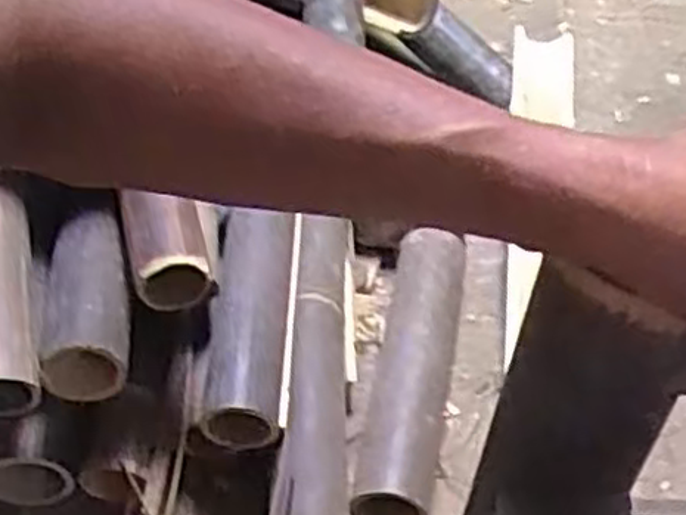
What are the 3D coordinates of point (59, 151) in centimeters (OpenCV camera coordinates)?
(-10.9, -4.1, 38.6)

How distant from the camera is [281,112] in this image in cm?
34.6

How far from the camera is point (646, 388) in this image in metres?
0.429

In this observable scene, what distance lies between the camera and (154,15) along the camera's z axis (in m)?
0.352

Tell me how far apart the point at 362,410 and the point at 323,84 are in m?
0.593

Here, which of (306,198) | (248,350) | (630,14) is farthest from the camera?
(630,14)

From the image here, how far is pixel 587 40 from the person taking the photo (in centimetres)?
130.6

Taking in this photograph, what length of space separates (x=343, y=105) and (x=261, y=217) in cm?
53.2

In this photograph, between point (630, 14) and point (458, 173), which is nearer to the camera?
point (458, 173)

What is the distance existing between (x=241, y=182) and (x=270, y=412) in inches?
17.21

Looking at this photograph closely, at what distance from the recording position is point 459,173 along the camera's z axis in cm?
33.9

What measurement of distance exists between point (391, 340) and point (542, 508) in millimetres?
417

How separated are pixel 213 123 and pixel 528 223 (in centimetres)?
11.7

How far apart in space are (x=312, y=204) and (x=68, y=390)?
41.8 centimetres

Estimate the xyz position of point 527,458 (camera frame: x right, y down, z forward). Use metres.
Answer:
(0.090, 0.098, 0.486)

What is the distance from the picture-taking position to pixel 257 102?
1.144 feet

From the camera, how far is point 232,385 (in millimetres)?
795

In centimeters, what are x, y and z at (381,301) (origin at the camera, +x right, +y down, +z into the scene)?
(3.8, 4.3, 98.2)

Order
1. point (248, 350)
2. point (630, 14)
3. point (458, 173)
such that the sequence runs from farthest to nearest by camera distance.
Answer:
point (630, 14) → point (248, 350) → point (458, 173)

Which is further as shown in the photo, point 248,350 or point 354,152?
point 248,350

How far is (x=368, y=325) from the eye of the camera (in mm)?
961

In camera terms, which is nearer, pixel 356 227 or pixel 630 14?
pixel 356 227

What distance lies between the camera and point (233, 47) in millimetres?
349
